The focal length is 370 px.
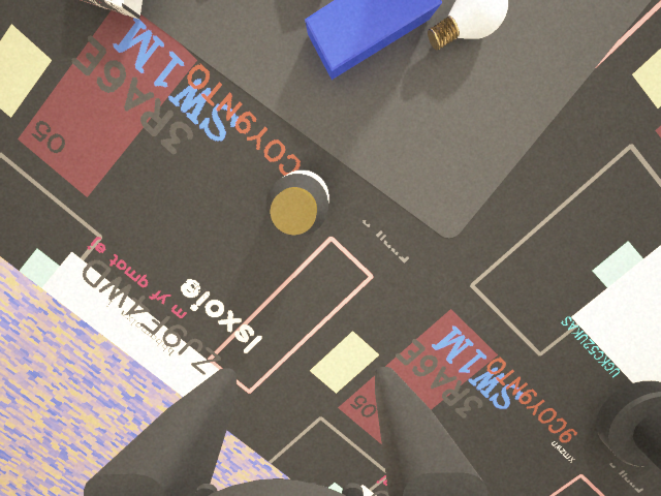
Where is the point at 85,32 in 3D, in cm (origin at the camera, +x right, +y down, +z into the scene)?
(-19.6, -17.2, 29.6)

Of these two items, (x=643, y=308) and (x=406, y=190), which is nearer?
(x=406, y=190)

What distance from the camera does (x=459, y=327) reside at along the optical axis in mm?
362

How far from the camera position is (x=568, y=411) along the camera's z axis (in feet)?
1.269

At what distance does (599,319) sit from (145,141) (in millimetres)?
452

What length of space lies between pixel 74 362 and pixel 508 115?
1613 mm

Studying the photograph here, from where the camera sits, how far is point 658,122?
1.027 ft

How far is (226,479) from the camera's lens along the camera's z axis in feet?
4.948

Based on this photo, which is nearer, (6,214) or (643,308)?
(6,214)

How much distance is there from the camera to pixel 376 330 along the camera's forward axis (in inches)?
14.29

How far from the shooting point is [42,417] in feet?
4.699

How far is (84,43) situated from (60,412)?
1.618m

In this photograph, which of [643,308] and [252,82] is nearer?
[252,82]

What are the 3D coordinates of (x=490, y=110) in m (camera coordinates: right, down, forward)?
(0.133, -0.115, 0.310)

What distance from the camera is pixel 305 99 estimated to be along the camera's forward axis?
308mm

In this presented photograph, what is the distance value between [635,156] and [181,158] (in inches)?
15.47

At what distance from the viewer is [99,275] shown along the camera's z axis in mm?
349
